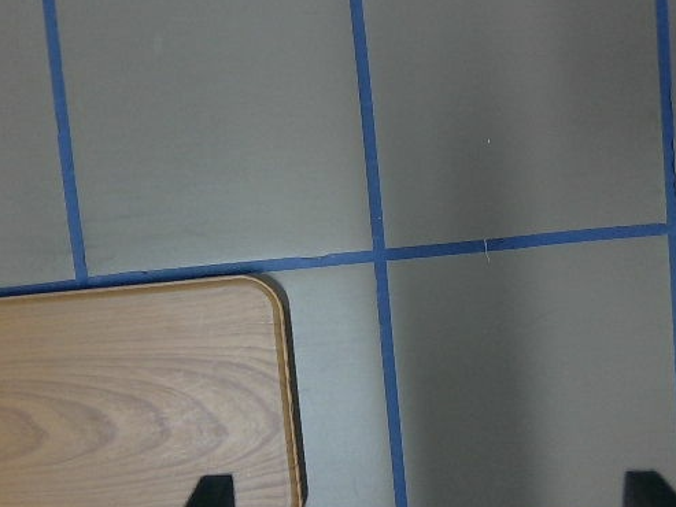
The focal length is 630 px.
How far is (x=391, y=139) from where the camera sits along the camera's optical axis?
0.510m

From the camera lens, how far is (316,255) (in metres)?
0.518

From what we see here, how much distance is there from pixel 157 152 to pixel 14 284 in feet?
0.520

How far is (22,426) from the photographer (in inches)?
21.12

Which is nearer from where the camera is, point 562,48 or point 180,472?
point 562,48

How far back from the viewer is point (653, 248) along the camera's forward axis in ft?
1.652

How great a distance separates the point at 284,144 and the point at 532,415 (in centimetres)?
30.2

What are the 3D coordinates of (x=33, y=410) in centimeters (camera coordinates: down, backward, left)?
(12.9, -53.5, 24.9)

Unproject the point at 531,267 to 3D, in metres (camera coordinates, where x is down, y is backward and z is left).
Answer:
(0.012, -0.510, -0.158)

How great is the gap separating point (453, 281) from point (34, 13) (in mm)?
396

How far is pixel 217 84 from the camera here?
20.27 inches

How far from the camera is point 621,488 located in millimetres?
516

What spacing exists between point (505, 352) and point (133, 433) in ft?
1.027

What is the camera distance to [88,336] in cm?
53.0

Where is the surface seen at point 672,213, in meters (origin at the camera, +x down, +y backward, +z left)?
(-0.033, -0.501, -0.272)

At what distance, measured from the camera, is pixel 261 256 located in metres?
0.521

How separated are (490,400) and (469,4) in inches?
12.66

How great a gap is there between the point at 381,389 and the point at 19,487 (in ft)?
1.018

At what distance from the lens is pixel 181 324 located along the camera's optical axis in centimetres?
52.5
